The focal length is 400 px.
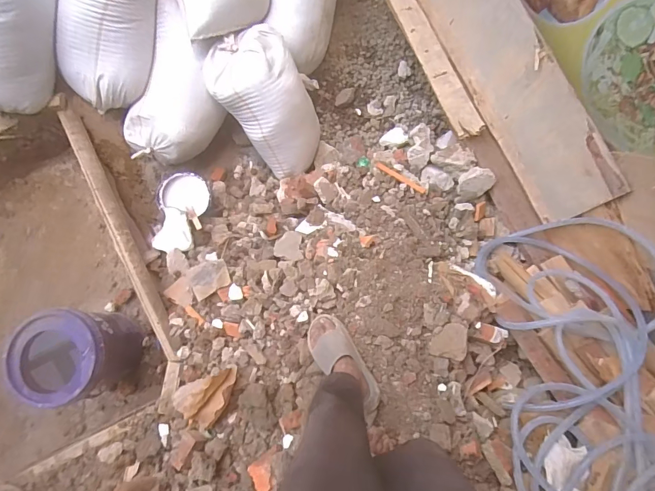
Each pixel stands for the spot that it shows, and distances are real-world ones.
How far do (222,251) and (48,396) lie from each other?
0.68 m

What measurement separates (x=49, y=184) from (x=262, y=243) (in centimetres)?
93.7

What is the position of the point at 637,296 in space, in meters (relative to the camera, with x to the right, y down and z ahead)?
(0.908, 0.151, 1.180)

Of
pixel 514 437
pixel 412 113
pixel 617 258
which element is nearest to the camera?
pixel 514 437

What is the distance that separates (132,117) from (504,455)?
60.38 inches

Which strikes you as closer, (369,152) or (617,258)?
(617,258)

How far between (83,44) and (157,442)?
4.025 feet

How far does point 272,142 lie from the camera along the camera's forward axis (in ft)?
4.63

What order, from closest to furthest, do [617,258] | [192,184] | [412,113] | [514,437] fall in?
1. [514,437]
2. [617,258]
3. [192,184]
4. [412,113]

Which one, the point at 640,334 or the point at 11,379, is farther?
the point at 11,379

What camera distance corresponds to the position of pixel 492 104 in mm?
1410

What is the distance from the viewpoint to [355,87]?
5.386 feet

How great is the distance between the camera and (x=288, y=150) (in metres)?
1.45

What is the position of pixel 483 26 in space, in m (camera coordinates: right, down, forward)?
(0.512, -0.721, 1.324)

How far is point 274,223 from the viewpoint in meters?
1.38

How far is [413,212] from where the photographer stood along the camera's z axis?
135.5cm

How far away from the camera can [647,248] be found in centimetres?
110.4

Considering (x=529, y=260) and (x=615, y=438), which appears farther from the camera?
(x=529, y=260)

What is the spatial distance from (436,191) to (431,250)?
0.811 feet

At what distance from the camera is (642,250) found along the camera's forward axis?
1121 mm

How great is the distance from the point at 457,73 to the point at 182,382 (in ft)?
4.64

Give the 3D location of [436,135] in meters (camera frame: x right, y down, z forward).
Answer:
(0.440, -0.444, 1.621)

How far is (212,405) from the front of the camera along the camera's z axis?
3.810 feet
